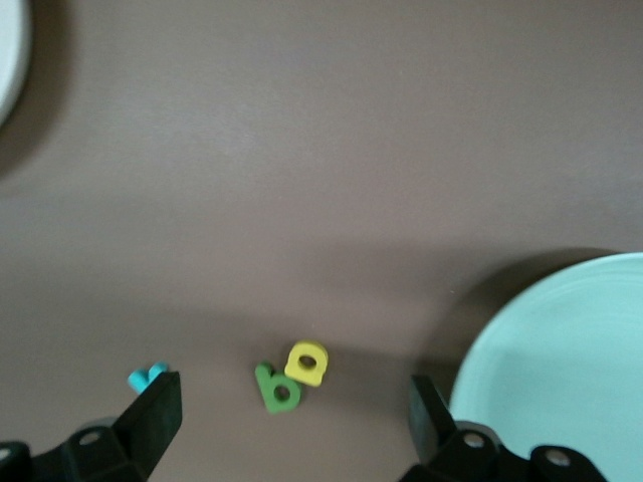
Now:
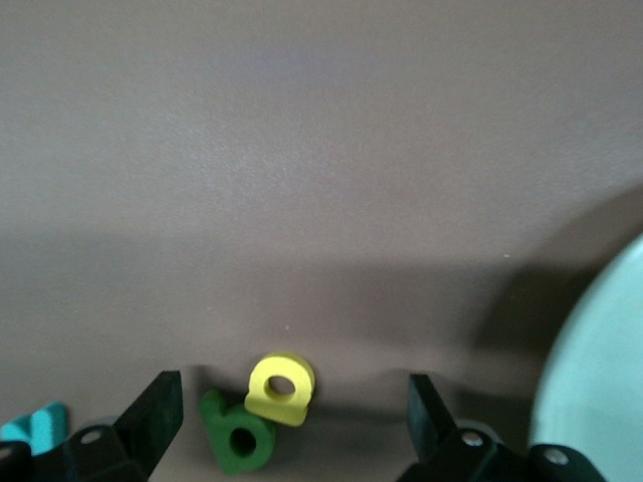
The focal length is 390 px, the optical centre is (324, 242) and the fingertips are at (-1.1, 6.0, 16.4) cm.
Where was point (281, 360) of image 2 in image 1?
[307, 346]
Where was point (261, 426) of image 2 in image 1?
[294, 384]
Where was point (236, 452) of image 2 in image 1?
[278, 399]
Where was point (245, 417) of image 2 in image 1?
[284, 378]
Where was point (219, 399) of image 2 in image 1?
[268, 366]
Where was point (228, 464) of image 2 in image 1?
[272, 406]
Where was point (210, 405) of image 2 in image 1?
[262, 369]
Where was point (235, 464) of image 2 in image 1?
[277, 406]
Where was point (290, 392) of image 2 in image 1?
[313, 364]
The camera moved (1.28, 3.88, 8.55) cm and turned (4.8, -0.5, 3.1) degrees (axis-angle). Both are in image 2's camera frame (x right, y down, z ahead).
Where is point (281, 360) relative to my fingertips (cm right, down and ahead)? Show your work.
In image 1: (307, 346)
Lens distortion: small
With the camera's turn undone = (307, 346) rotated by (-4.8, 0.5, -3.1) degrees = (317, 383)
Parallax in x = 317 - 281 = 36 px
Pixels from centre = 317 - 324 = -7 px
Depth = (focal length × move right - pixels from centre × move ahead) / parallax = (390 × 1.28 - (-7) × 8.55) / 36 = (499.2 - (-59.85)) / 36 = 559.05 / 36 = 15.5 cm
Right of the camera = (x - centre x) × depth / focal length = (281 - 324) × 15.5 / 390 = -1.7 cm
Down from the camera = (y - centre y) × depth / focal length = (360 - 242) × 15.5 / 390 = 4.7 cm
Offset = (right, down, depth) - fingertips = (-1.7, 4.7, 15.5) - (-1.1, 6.0, 16.4) = (-0.6, -1.3, -0.9) cm
Would the fingertips close on that exact spot? maybe
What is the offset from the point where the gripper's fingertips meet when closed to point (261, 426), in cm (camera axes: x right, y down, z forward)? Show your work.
In image 1: (294, 384)
Lens distortion: small
With the camera's turn undone = (294, 384) rotated by (-4.8, 0.5, -3.1) degrees = (305, 424)
Parallax in x = 305 - 261 = 44 px
Pixels from centre = 305 - 324 = -19 px
Depth = (focal length × move right - pixels from centre × move ahead) / parallax = (390 × 1.28 - (-19) × 8.55) / 44 = (499.2 - (-162.45)) / 44 = 661.65 / 44 = 15.0 cm
Right of the camera = (x - centre x) × depth / focal length = (261 - 324) × 15.0 / 390 = -2.4 cm
Down from the camera = (y - centre y) × depth / focal length = (426 - 242) × 15.0 / 390 = 7.1 cm
Offset = (right, down, depth) - fingertips = (-2.4, 7.1, 15.0) - (-1.1, 6.0, 16.4) = (-1.3, 1.1, -1.4) cm
Would the fingertips close on that exact spot? yes
